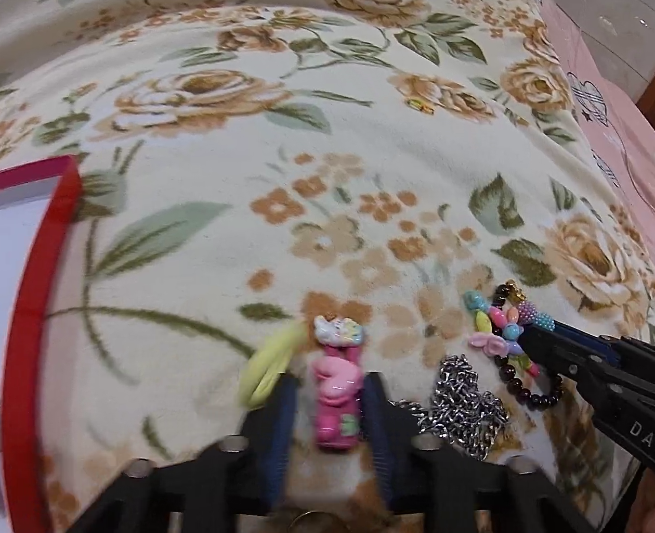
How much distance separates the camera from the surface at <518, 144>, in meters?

0.311

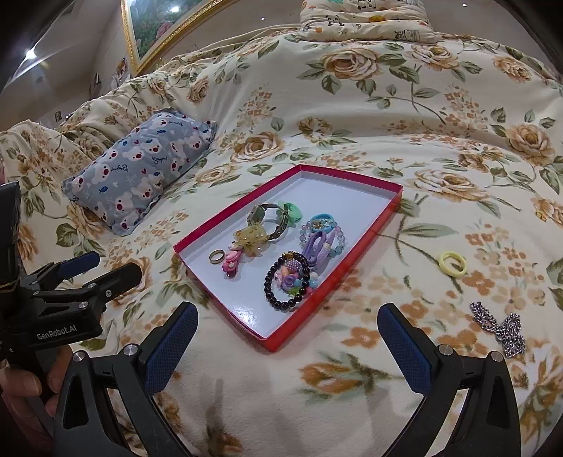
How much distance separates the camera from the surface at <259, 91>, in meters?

0.583

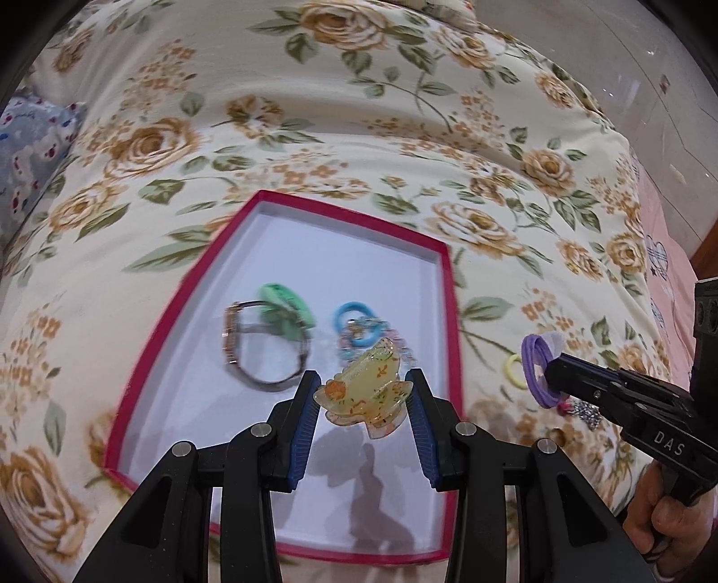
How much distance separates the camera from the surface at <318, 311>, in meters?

0.226

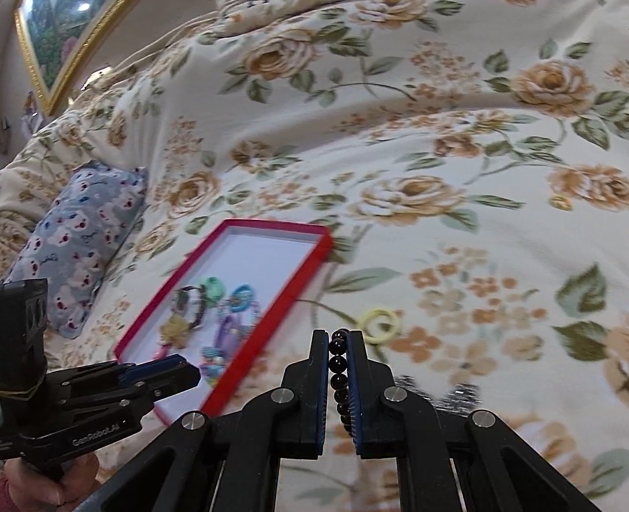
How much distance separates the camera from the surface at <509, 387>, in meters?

0.158

